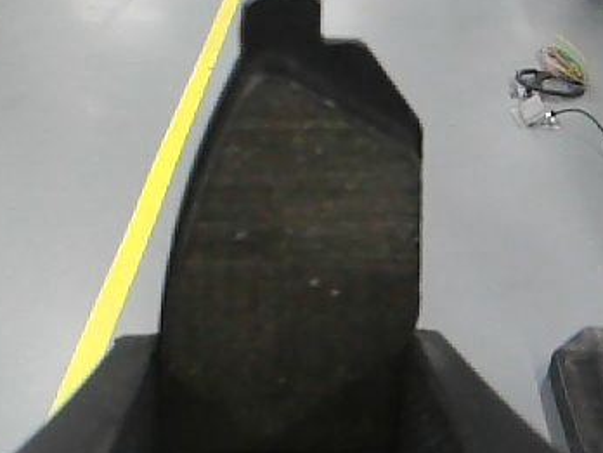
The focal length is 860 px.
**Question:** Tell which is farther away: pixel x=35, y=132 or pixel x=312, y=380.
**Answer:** pixel x=35, y=132

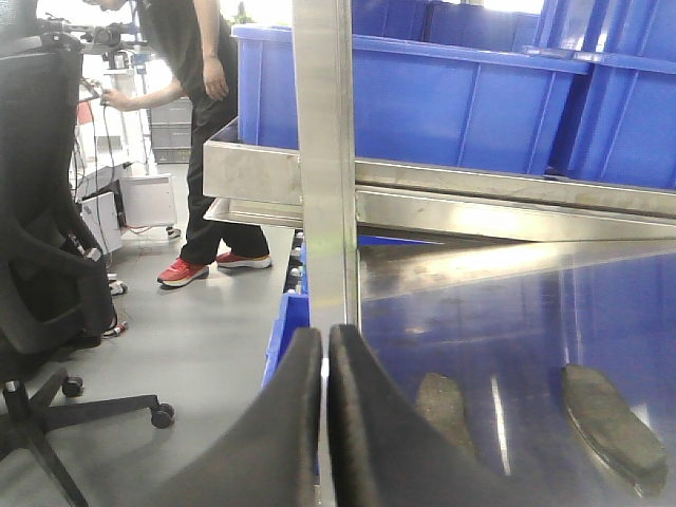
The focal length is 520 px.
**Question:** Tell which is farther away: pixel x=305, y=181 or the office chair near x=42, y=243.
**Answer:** the office chair near x=42, y=243

